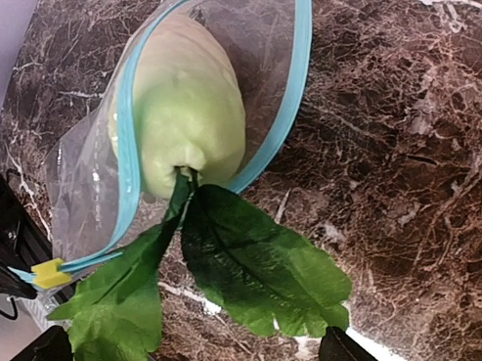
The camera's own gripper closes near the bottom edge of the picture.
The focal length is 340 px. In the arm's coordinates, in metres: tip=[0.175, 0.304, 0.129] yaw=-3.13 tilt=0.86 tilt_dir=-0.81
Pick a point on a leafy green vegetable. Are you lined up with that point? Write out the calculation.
Leafy green vegetable: pixel (254, 266)
Spot straight below the gripper: (319, 286)
Error right in the image ≈ 0.008 m (as if seen from straight overhead; perspective puts the point's pixel left of the landing spot)
Error up in the image ≈ 0.025 m
Image right, in the arm's axes = (cos(yaw), sin(yaw)) = (cos(-3.13), sin(-3.13)) = (-1.000, -0.012)
Image up, in the arm's axes = (-sin(yaw), cos(yaw)) = (0.012, -1.000)
Move = error right × image right + error up × image up = 0.008 × (-1.000, -0.012) + 0.025 × (0.012, -1.000) = (-0.008, -0.025) m
New position = tip + move = (0.175, 0.304) + (-0.008, -0.025) = (0.167, 0.279) m
Distance to move = √((-0.008)² + (-0.025)²) = 0.026 m
Lined up (within 0.02 m)? 0.026 ≥ 0.02, so no
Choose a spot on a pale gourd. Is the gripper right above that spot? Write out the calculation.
Pale gourd: pixel (189, 110)
Spot straight below the gripper: (319, 286)
Error right in the image ≈ -0.014 m
Error up in the image ≈ 0.082 m
Image right, in the arm's axes = (cos(yaw), sin(yaw)) = (cos(-3.13), sin(-3.13)) = (-1.000, -0.012)
Image up, in the arm's axes = (-sin(yaw), cos(yaw)) = (0.012, -1.000)
Move = error right × image right + error up × image up = -0.014 × (-1.000, -0.012) + 0.082 × (0.012, -1.000) = (0.015, -0.082) m
New position = tip + move = (0.175, 0.304) + (0.015, -0.082) = (0.190, 0.222) m
Distance to move = √(0.015² + (-0.082)²) = 0.083 m
Lined up (within 0.02 m)? 0.083 ≥ 0.02, so no
